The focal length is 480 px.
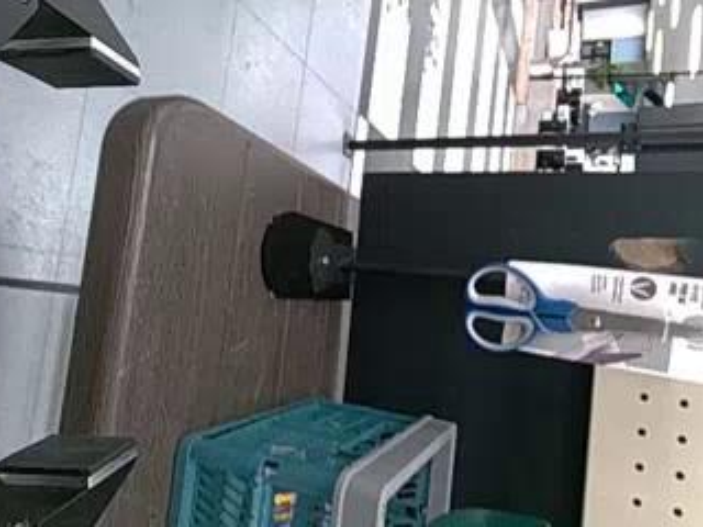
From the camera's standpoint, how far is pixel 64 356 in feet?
3.207

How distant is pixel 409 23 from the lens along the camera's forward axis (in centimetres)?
264.3

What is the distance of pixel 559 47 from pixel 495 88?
0.670 metres

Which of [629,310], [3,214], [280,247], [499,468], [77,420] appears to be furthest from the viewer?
[3,214]

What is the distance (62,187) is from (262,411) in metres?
0.791

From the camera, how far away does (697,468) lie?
372 mm

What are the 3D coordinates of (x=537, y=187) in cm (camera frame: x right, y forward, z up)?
(19.1, 48.2, 7.8)

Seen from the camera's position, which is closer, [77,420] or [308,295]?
[77,420]

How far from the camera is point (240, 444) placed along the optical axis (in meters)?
0.346

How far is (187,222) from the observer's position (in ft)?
1.098

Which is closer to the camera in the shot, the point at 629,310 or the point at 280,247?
the point at 629,310

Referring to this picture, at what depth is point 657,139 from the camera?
150.1cm

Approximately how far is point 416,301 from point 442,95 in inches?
118.04

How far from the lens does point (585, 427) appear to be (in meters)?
0.442

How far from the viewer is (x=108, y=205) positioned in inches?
11.97

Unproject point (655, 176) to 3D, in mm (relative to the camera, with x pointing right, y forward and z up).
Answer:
(288, 436, 82)

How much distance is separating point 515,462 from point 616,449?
0.336 feet

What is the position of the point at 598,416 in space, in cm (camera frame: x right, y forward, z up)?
(21.7, 40.7, -13.4)

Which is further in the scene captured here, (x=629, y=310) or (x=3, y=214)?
(x=3, y=214)

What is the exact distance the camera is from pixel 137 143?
302mm

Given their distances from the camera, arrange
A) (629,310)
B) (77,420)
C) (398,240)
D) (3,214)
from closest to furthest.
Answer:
(77,420) < (629,310) < (398,240) < (3,214)

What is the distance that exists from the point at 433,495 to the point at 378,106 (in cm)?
216.9

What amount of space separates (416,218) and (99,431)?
0.368m
